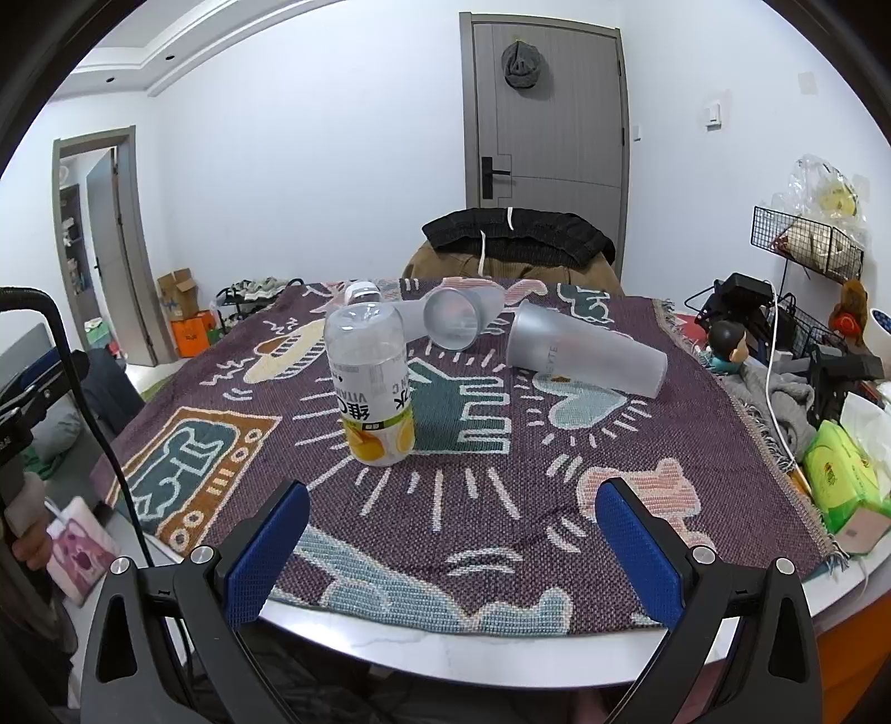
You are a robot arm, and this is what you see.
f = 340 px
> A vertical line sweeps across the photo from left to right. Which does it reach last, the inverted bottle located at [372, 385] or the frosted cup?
the frosted cup
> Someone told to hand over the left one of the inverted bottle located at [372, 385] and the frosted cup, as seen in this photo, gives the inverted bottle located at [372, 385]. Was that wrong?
no
